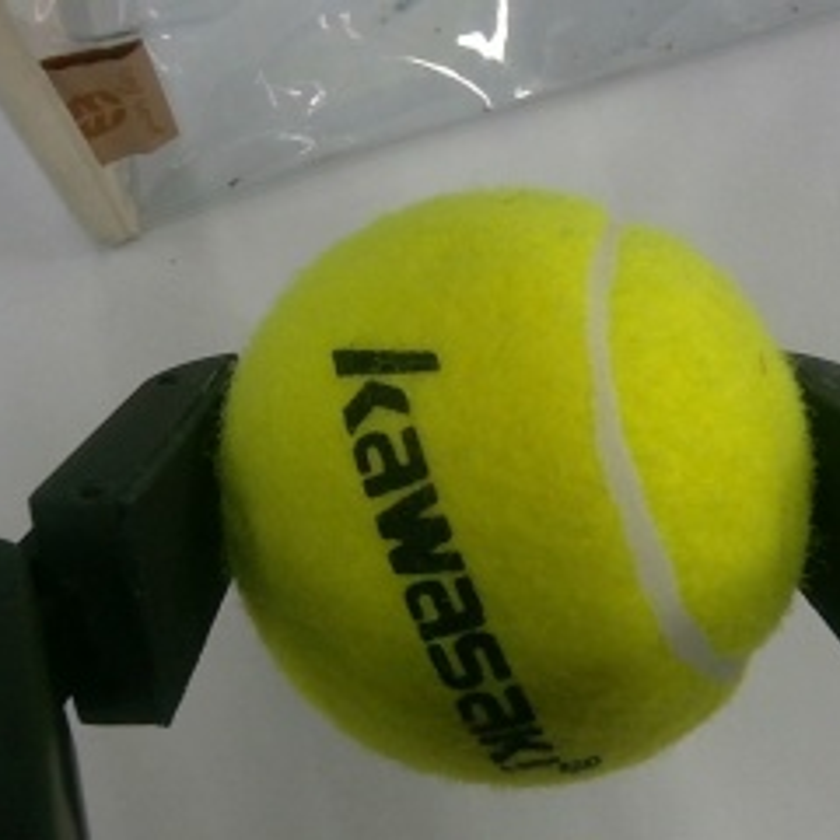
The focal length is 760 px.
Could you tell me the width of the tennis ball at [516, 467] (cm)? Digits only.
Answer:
6.3
